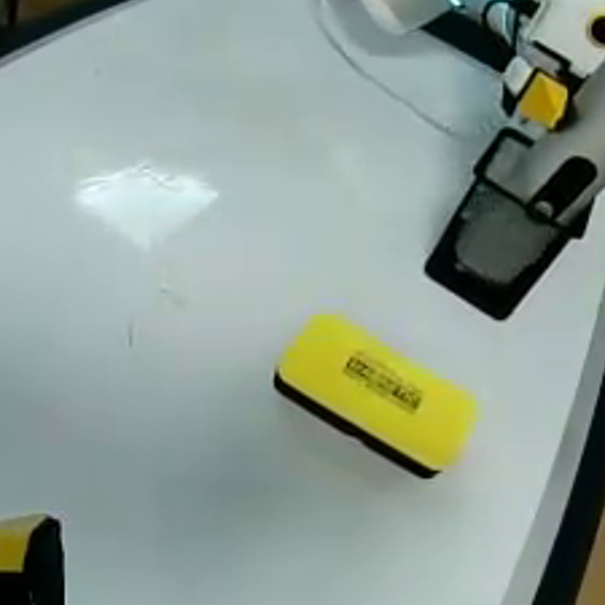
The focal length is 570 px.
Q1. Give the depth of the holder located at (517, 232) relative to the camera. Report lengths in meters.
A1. The holder located at (517, 232) sits about 0.356 meters away.

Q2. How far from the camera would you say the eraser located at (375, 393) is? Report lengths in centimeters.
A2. 30.2 centimeters or so.

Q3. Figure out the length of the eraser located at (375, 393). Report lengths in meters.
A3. close to 0.109 meters

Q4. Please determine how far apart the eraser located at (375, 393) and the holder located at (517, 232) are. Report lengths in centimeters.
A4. Looks like 14.0 centimeters.

